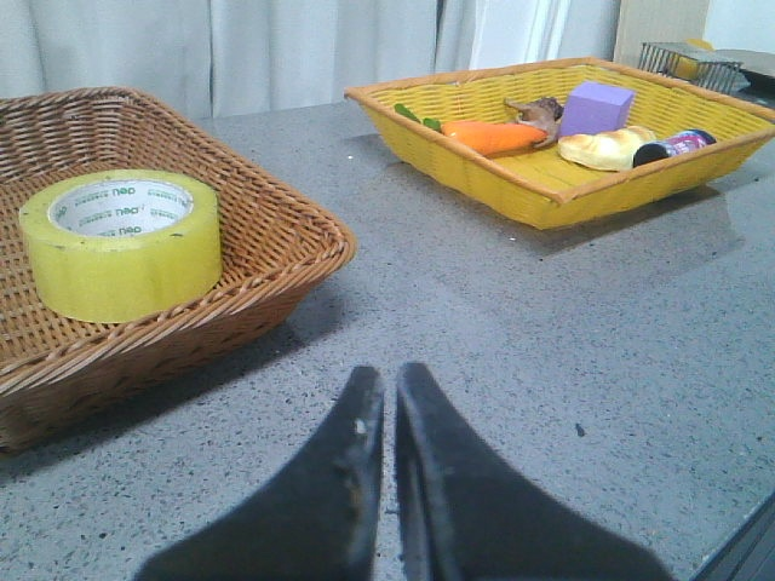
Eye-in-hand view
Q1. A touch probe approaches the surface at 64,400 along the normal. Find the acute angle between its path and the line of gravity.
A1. 65 deg

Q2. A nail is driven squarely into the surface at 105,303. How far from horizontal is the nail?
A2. 6 deg

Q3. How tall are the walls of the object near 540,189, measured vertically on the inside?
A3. 66 millimeters

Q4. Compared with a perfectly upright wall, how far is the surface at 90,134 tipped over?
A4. 19 deg

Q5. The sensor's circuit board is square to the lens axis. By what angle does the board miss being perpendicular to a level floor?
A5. 35 deg

